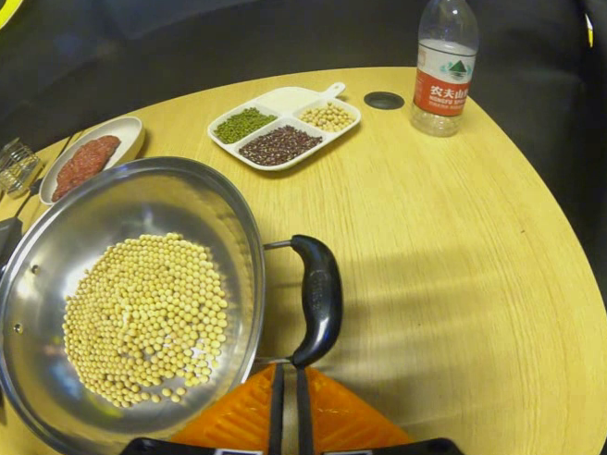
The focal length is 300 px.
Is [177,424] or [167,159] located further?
[167,159]

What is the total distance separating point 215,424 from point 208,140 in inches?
14.50

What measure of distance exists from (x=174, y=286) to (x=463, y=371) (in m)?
0.229

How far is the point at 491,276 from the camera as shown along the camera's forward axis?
19.7 centimetres

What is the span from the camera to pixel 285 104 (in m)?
0.360

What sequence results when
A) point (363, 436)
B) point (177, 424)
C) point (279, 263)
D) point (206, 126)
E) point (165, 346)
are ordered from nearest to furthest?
point (363, 436)
point (177, 424)
point (165, 346)
point (279, 263)
point (206, 126)

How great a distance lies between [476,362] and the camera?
0.158 meters

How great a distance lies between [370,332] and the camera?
0.187 metres

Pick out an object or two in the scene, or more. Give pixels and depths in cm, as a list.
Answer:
- pot (67, 249): 23.1 cm
- black handle (319, 301): 13.6 cm

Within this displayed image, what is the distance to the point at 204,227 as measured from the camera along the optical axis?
230mm

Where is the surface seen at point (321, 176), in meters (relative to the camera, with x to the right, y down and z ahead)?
(0.018, -0.058, 0.288)

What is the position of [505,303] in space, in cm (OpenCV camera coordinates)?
(15.5, 6.2, 18.1)

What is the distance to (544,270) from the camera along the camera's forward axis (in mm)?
189

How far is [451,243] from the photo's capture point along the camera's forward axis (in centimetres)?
22.2

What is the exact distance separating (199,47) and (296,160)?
1.196ft

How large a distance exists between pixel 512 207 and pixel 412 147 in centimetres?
12.8

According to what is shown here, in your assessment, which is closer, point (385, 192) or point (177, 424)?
point (177, 424)

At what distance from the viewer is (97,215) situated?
24.2 centimetres
